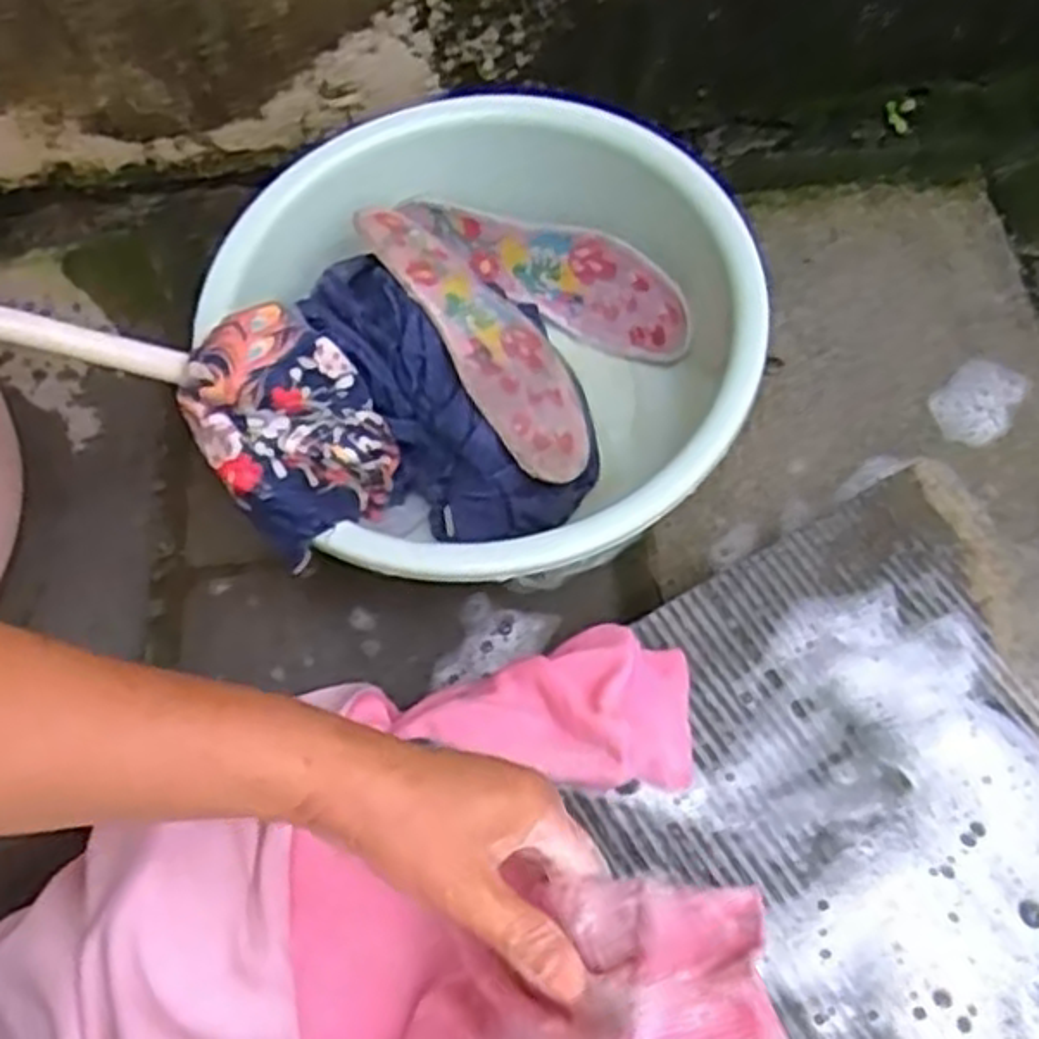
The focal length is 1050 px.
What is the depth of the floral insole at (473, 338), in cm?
69.4
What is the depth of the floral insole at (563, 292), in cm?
75.9
